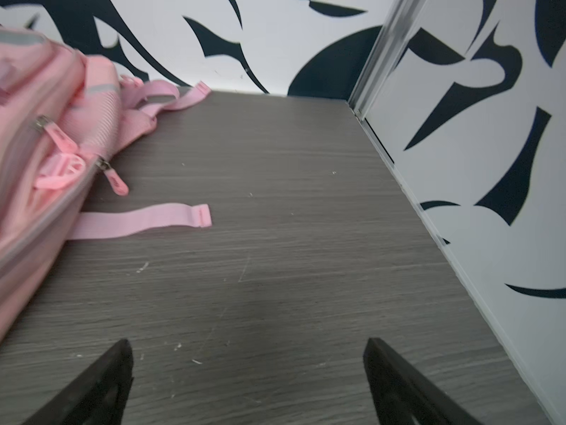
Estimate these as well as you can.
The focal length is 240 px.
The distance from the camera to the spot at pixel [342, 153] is 0.38 m.
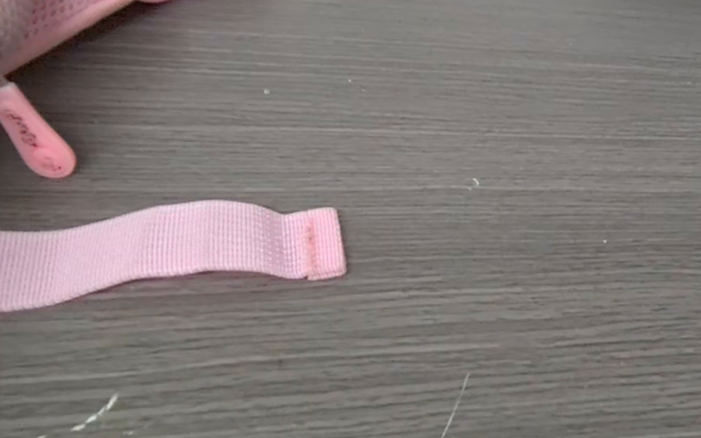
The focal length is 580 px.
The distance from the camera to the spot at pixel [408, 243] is 0.20 m.
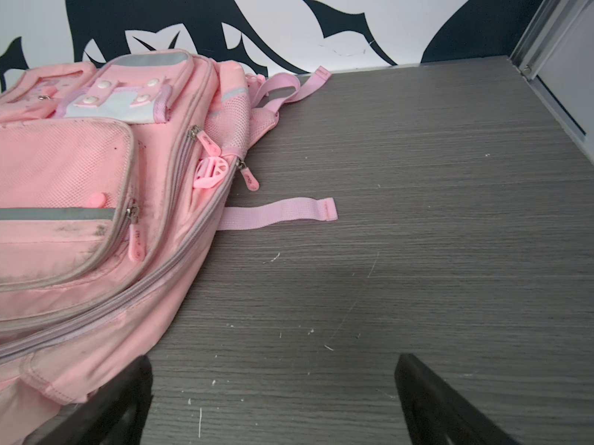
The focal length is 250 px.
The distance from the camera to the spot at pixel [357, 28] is 0.40 m.
